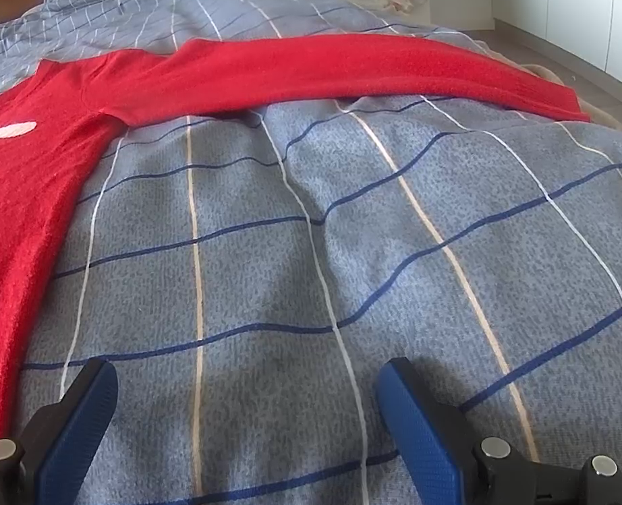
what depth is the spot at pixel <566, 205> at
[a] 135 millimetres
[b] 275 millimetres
a
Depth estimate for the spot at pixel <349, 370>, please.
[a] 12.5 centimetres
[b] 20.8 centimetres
a
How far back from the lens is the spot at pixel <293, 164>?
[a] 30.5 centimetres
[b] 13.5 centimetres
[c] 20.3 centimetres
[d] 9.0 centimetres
c
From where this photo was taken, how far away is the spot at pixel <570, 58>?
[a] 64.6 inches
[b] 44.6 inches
a
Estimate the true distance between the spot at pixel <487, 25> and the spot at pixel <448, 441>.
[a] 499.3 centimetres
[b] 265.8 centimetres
b
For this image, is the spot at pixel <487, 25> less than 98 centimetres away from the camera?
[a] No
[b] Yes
a
